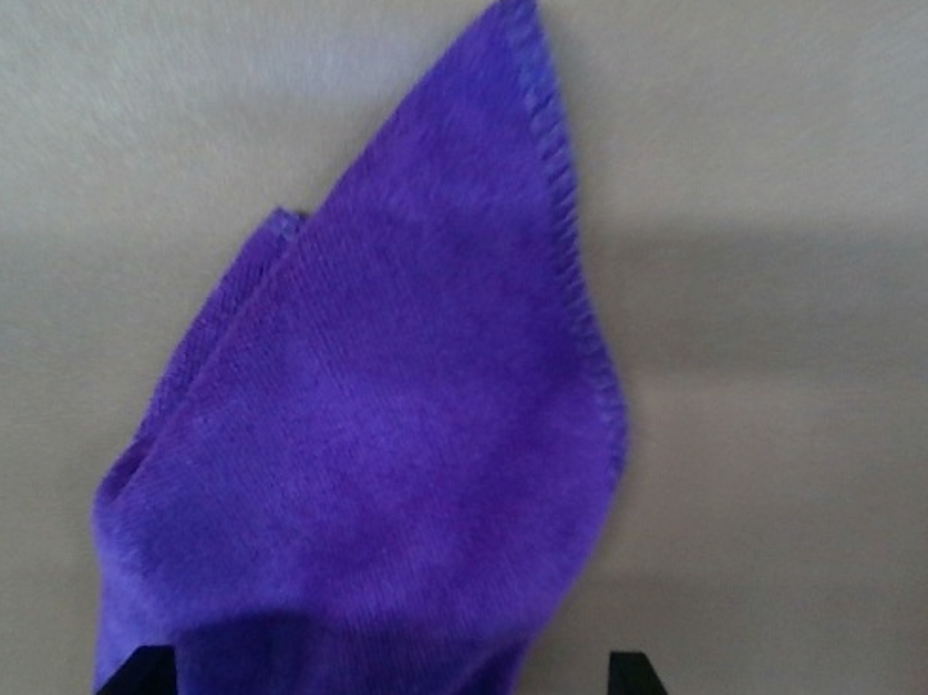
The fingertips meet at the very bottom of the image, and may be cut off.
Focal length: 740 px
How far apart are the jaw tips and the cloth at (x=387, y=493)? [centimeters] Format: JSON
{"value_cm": 4.2}

